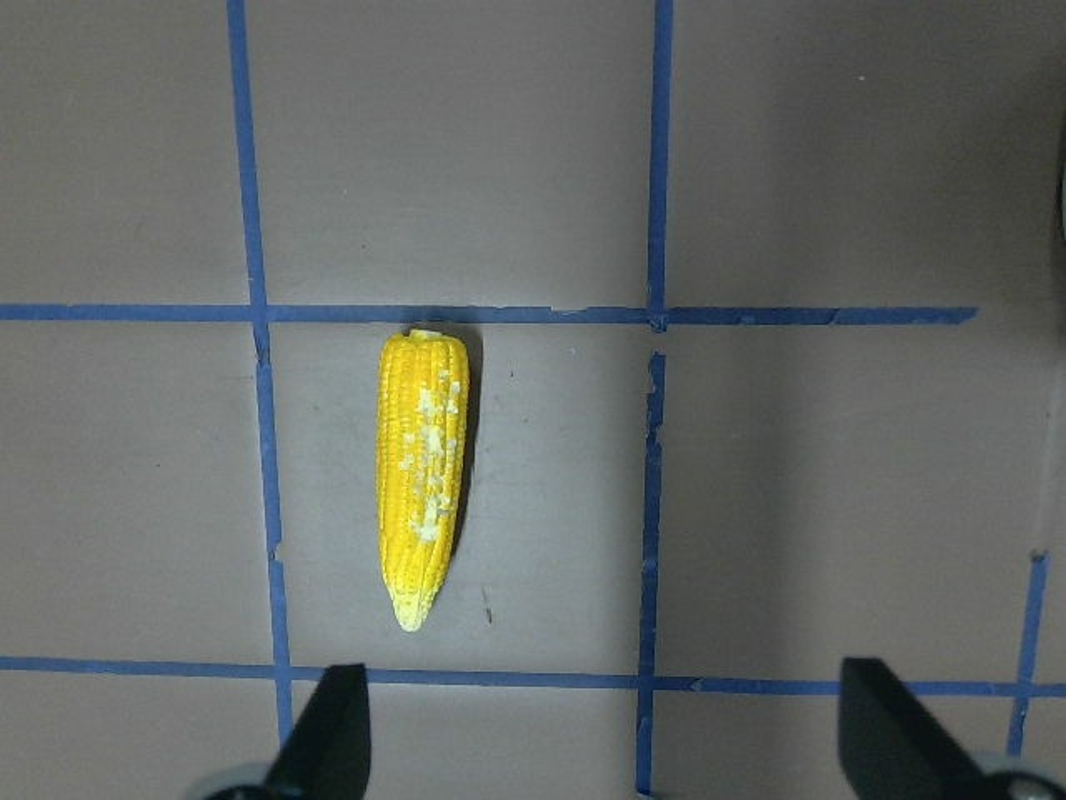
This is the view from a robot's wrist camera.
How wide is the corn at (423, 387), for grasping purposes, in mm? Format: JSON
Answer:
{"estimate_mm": 48}
